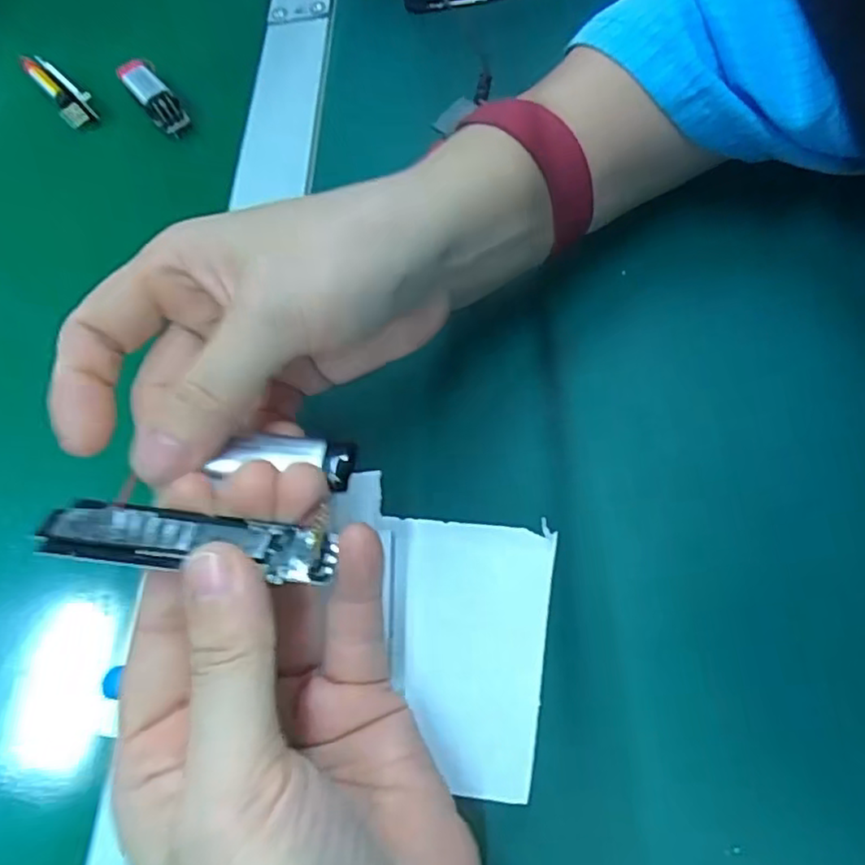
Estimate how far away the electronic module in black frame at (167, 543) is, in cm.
15.7
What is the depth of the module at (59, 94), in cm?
38.3
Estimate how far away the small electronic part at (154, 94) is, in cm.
37.1
